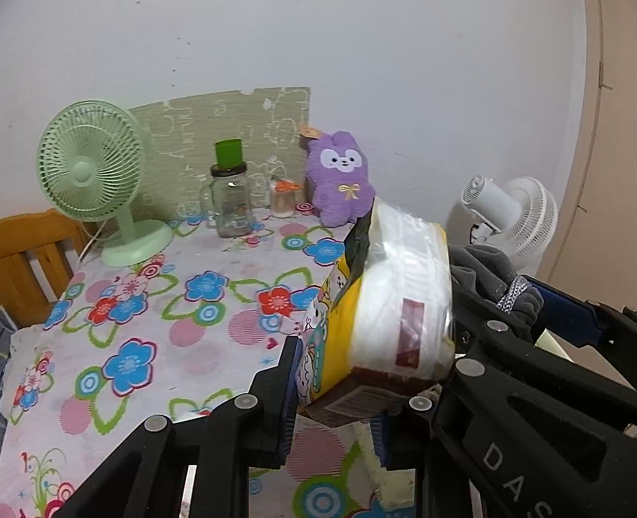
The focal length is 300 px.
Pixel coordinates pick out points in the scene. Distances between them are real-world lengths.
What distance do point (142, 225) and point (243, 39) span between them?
46.0 cm

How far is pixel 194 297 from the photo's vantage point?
0.424 metres

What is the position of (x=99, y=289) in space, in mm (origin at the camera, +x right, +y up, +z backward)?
(-396, -52, -432)

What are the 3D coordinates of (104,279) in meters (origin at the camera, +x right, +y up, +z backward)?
(-0.405, -0.034, -0.459)

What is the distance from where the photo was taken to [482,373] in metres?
0.058

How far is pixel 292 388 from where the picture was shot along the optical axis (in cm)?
8.5

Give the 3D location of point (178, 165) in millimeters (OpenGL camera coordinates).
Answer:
(-317, 213, -603)

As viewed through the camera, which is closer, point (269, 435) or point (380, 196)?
point (269, 435)

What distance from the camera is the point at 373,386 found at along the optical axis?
0.186 feet

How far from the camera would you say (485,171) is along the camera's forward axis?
80.8cm

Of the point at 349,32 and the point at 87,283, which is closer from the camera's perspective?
the point at 87,283

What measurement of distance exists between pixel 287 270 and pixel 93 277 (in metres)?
0.392

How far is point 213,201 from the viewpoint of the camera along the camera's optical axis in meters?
0.536

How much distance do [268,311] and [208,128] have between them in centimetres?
43.6

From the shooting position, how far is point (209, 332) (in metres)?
0.367

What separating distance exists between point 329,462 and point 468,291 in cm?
21.9

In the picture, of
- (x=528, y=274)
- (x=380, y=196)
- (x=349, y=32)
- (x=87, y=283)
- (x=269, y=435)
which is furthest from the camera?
(x=528, y=274)

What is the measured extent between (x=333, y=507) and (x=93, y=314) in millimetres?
442

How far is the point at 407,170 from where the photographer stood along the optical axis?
2.464 ft

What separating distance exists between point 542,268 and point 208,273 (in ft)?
4.314

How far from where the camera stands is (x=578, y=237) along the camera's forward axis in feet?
2.781

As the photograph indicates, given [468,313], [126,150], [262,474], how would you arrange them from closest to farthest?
1. [468,313]
2. [262,474]
3. [126,150]

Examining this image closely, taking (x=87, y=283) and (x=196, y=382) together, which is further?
(x=87, y=283)
